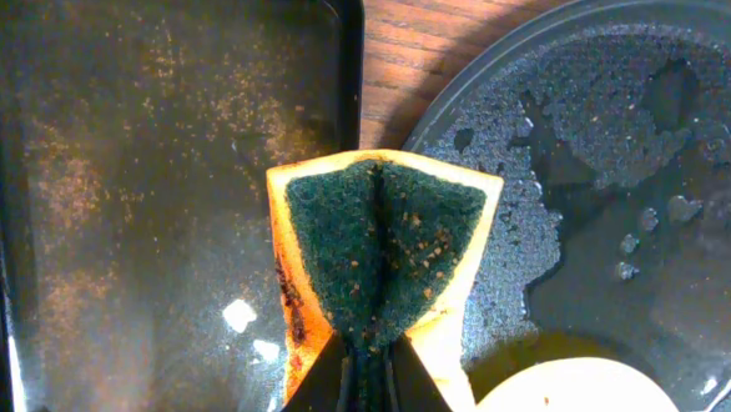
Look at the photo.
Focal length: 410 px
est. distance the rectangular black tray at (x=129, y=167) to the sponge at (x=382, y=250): 7 inches
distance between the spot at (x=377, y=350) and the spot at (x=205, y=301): 7 inches
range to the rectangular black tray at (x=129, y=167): 8 inches
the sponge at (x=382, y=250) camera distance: 4 inches
